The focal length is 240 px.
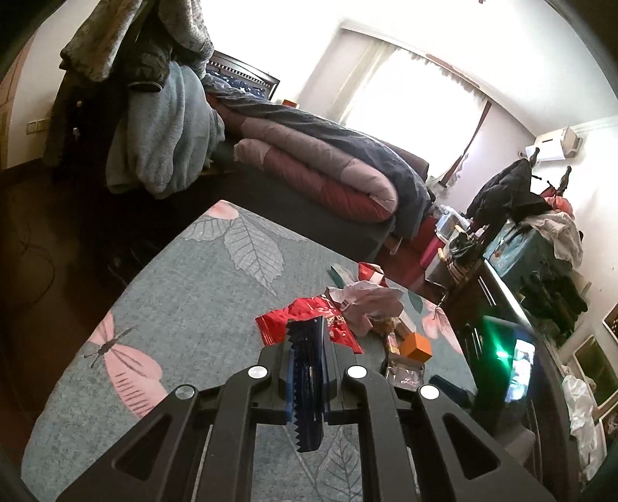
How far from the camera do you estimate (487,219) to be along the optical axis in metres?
1.364

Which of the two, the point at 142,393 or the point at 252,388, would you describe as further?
the point at 142,393

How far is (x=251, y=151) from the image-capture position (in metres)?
0.692

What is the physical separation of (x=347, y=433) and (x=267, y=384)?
0.175 m

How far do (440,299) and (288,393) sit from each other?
220.6cm

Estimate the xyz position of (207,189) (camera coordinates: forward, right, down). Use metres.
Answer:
(0.748, -0.339, -0.264)

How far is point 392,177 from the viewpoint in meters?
0.600

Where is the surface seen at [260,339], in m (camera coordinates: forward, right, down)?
(0.236, -0.046, 0.077)

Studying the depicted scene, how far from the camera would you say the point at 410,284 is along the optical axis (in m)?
1.936

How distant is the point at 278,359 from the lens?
9.0 centimetres

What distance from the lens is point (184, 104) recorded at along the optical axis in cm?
42.6

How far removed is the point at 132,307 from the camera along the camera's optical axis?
182 mm

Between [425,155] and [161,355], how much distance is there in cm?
331.3

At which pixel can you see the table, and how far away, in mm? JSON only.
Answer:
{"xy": [185, 294], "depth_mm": 231}

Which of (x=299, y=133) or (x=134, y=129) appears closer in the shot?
(x=134, y=129)

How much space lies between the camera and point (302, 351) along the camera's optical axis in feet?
0.326

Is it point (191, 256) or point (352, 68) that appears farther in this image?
point (352, 68)

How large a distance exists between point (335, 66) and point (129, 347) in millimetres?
3860
